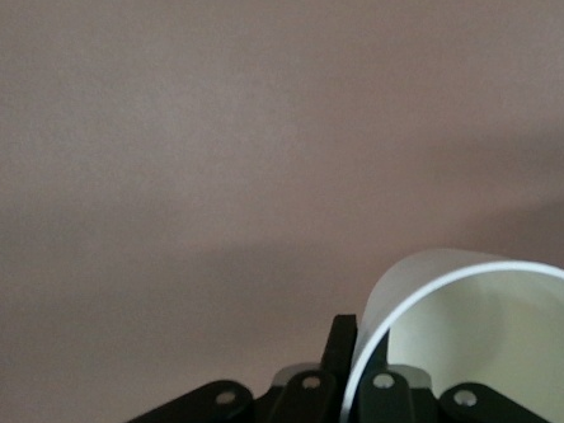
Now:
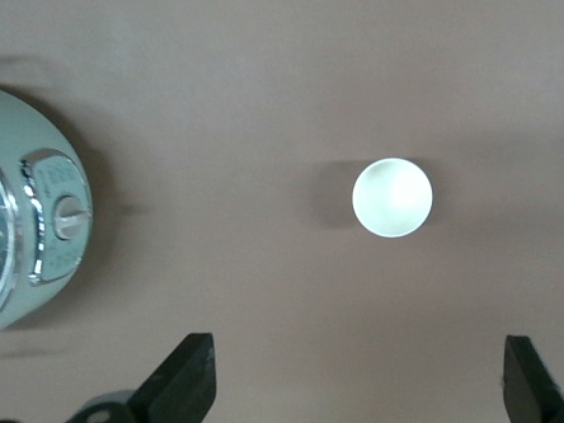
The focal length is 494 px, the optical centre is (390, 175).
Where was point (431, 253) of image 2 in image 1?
hidden
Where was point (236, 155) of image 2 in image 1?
[70, 205]
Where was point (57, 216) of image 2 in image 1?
out of view
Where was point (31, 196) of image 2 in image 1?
out of view
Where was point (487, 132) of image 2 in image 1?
[503, 121]
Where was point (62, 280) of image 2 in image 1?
out of view
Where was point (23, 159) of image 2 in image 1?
out of view
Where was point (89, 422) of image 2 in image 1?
on the gripper
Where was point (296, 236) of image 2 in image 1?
[188, 335]
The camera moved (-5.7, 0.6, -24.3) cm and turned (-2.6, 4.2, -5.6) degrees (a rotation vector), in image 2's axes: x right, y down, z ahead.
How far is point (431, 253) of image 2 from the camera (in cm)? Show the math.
In image 1: hidden, so can't triangulate
Estimated depth ≈ 57.1 cm
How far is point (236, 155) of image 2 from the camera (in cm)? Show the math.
In image 1: (70, 205)
Lens distortion: small
Without the rotation = (70, 205) rotated by (2.6, -4.2, 5.6) degrees = (16, 149)
Disparity in x = 16 − 236 = -220 px
Pixels from centre = 16 − 390 = -374 px
Depth = (focal length × move right − pixels from centre × move ahead) / disparity = (494 × (-5.7) − (-374) × (-24.3)) / (-220) = (-2815.8 − 9088.2) / (-220) = -11904 / (-220) = 54.1 cm
